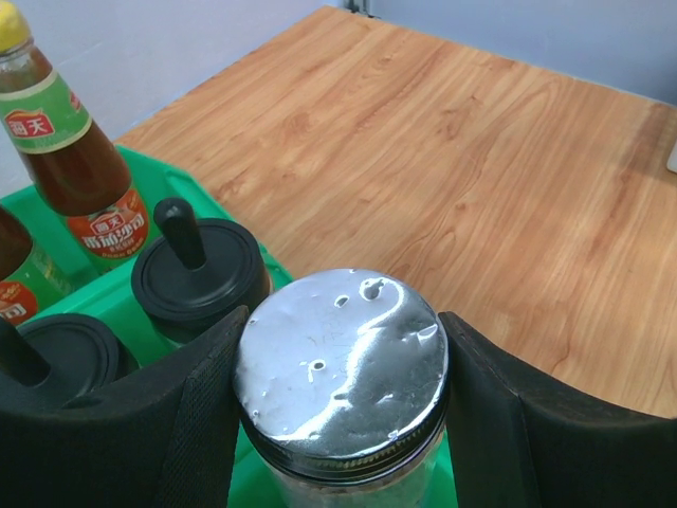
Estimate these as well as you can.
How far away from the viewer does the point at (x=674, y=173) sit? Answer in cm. 41 cm.
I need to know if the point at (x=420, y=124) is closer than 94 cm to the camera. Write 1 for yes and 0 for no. 1
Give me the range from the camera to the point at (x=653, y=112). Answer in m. Looks like 0.47 m.
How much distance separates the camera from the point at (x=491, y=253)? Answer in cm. Around 36 cm.
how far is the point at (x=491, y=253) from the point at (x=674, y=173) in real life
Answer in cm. 21 cm
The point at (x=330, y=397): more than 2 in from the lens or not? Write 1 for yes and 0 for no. 1
